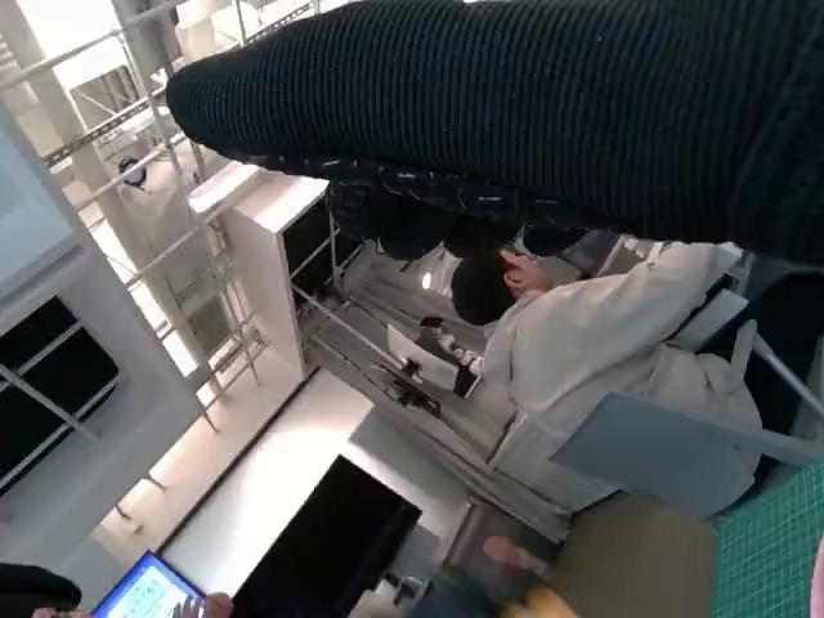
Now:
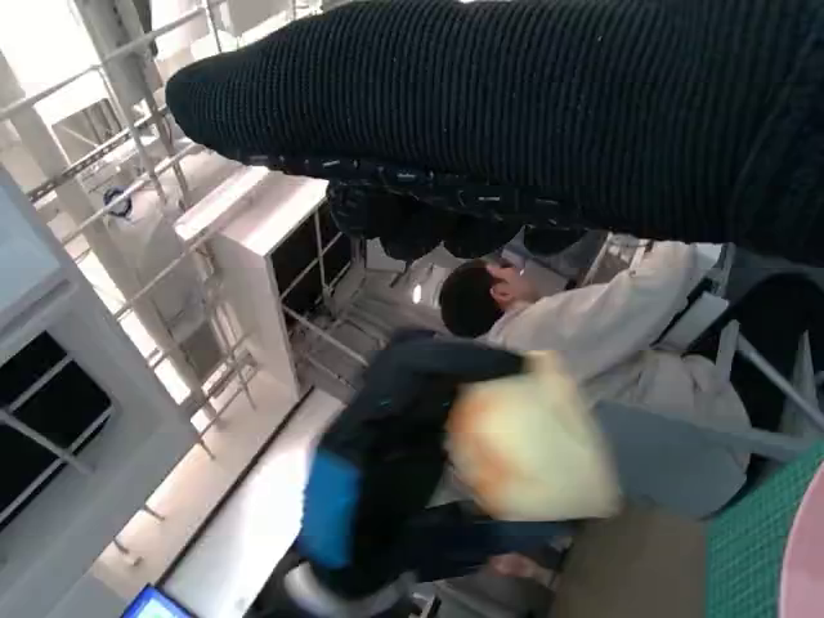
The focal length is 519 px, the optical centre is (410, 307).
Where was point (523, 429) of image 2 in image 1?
moved
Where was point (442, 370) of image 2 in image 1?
moved
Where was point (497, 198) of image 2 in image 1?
on the gripper
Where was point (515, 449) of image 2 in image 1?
moved
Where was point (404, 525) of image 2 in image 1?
moved
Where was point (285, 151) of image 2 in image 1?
on the gripper
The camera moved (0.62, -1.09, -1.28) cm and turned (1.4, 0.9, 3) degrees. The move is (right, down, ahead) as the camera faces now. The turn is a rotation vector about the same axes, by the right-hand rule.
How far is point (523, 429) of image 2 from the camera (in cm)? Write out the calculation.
Same point in image 1: it moved, so can't triangulate
Depth ≈ 15.8 cm
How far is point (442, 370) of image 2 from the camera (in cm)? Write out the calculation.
Same point in image 1: it moved, so can't triangulate
Depth ≈ 17.1 cm
